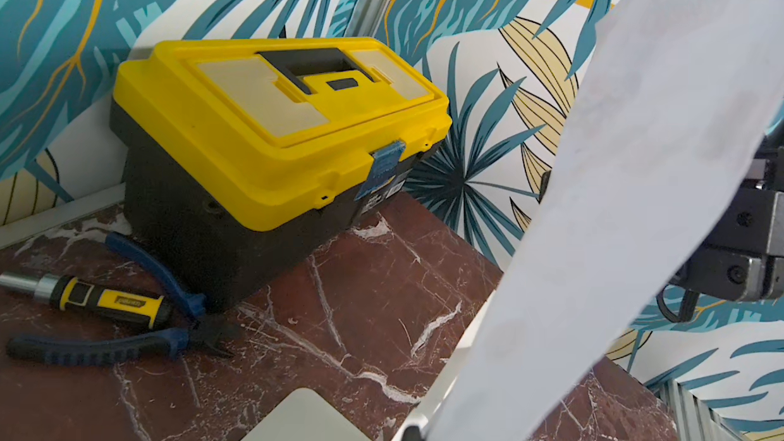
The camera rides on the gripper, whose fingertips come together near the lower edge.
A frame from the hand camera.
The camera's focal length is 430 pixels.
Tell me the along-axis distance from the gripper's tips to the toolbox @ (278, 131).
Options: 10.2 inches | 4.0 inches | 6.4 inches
10.2 inches
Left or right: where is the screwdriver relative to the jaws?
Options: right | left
left
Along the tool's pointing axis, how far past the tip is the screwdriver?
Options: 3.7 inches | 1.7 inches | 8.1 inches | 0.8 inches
8.1 inches
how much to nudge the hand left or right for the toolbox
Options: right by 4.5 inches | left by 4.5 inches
left by 4.5 inches
